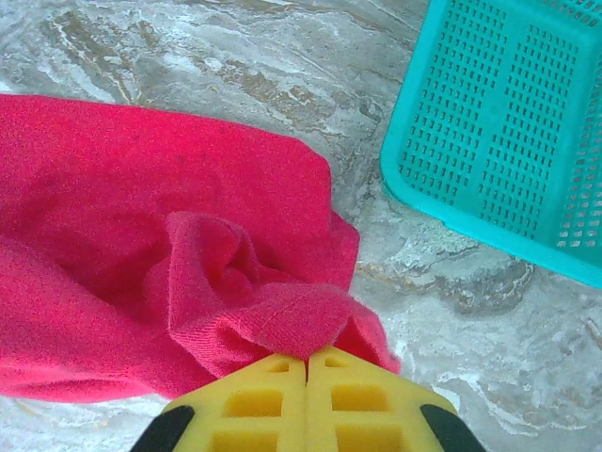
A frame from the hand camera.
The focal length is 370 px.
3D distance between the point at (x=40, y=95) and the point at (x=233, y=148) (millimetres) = 184
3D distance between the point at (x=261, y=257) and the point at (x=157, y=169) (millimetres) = 119
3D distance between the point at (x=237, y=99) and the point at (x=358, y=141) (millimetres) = 129
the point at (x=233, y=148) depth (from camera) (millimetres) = 330
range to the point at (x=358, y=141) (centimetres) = 37.7
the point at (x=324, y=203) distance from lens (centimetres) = 33.0
